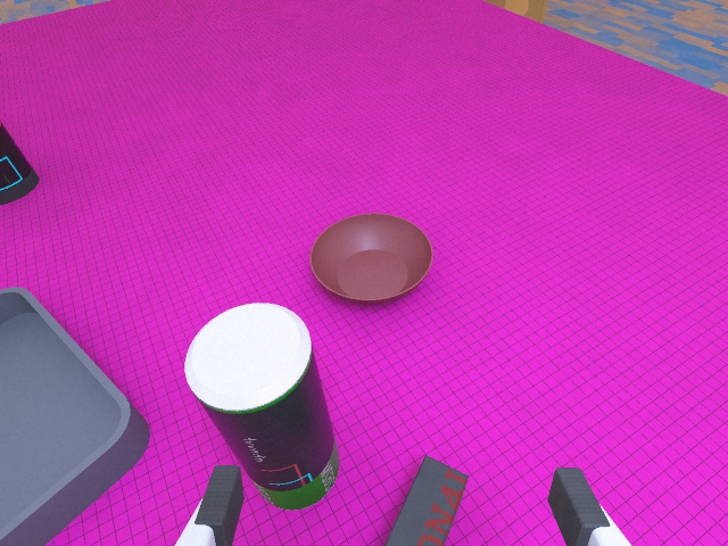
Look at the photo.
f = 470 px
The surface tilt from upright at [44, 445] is 90°.
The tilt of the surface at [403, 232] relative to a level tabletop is 57°.
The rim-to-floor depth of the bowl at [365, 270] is 1in.
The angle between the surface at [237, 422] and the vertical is 0°.
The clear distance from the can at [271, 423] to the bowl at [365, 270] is 4in.
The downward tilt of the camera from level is 47°.
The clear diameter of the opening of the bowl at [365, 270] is 4in.
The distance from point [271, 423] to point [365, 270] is 9in.
